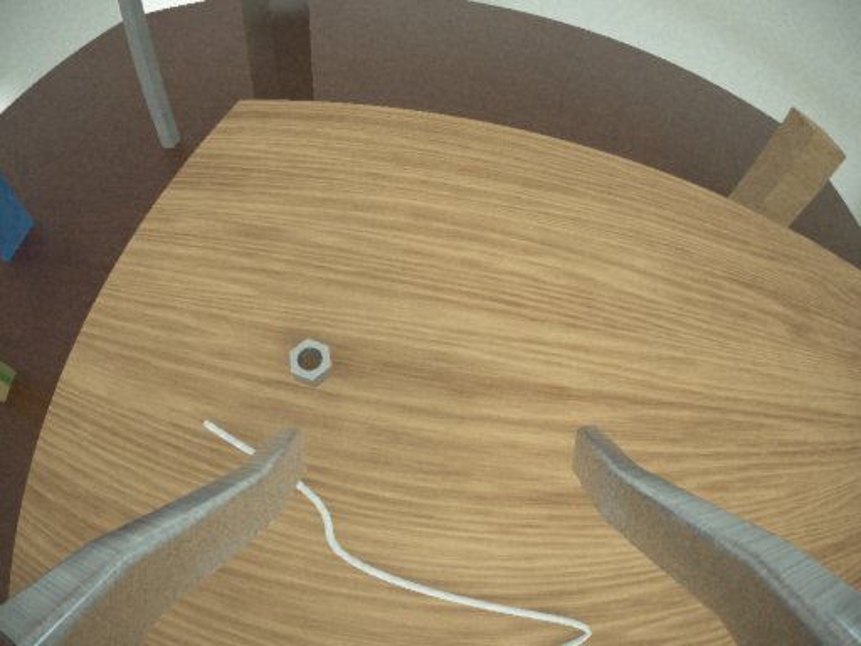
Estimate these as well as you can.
- teleop check: sideways distance from claw to the nut?
- 83 millimeters left to line up with the nut.
- Give me the in-plane correction for aiming the gripper at the spot at (735, 429).
- Slide 258 millimeters right and 76 millimeters down.
- Sideways adjustment for the spot at (200, 374)?
- Something like 163 millimeters left.
- Along the gripper's pointing direction, how far is the fingertip plane from the nut?
- The nut is 139 millimeters ahead.
- gripper to the spot at (638, 344): go left or go right?
- I'd say right.
- How far should I advance the hand so its fingertips are level with the spot at (638, 344)?
- Looks like 184 millimeters.
- Along the viewing direction, how far away is the spot at (735, 429)?
- Approximately 259 millimeters.
